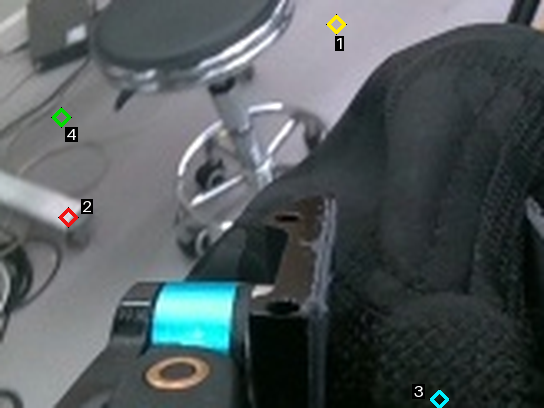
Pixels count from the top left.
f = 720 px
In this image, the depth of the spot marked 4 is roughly 1.86 m.
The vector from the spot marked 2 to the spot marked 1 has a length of 0.80 m.
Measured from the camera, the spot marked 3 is 0.08 m away.
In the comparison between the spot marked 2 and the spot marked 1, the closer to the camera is the spot marked 2.
